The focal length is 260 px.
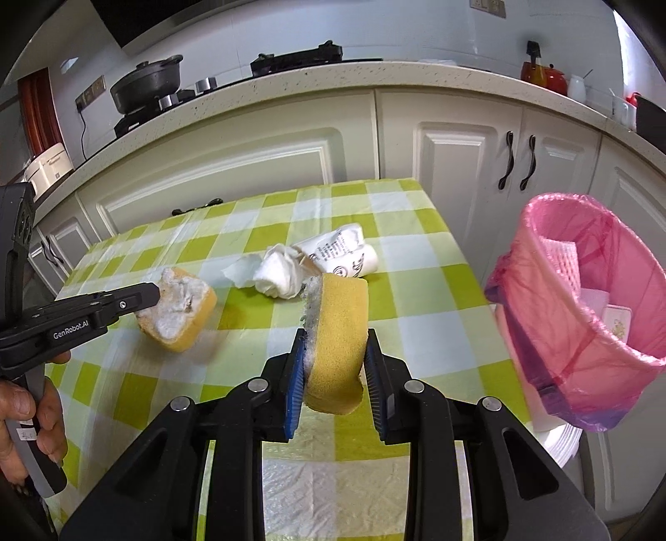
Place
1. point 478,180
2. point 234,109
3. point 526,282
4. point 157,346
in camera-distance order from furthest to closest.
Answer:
point 478,180 → point 234,109 → point 157,346 → point 526,282

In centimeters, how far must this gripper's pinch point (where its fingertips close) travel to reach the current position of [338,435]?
7.6

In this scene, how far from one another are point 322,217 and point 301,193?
92 mm

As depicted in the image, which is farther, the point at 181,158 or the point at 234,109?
the point at 181,158

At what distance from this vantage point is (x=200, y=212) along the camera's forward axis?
0.423 meters

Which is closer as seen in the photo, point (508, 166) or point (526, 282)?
point (526, 282)

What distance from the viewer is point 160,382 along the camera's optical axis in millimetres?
187

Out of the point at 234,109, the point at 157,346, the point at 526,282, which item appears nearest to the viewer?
the point at 526,282

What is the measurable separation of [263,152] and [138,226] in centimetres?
33.9

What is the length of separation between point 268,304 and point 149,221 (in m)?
0.455

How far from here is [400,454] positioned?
13.5 centimetres

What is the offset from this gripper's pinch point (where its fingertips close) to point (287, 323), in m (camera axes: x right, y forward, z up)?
(-0.044, 0.095, -0.007)

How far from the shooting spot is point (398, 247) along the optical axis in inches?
11.02

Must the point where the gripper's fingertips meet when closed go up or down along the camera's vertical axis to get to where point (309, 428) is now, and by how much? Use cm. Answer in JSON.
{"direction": "down", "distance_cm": 7.0}

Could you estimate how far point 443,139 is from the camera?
381mm

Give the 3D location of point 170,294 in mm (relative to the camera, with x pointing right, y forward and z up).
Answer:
(-134, 178, -16)

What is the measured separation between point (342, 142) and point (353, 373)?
15.38 inches

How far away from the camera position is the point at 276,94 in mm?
303

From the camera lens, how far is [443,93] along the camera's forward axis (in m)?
0.315

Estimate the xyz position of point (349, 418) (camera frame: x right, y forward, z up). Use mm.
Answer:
(11, 159, -99)

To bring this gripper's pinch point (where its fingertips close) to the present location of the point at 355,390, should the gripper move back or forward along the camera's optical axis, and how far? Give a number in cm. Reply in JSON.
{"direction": "back", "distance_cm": 2.8}

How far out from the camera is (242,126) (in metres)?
0.355

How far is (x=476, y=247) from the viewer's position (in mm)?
551

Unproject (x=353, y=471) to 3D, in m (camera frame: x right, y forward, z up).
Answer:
(0.012, 0.131, -0.127)

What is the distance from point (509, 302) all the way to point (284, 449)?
0.229 m

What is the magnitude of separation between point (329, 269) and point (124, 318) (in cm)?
28.5
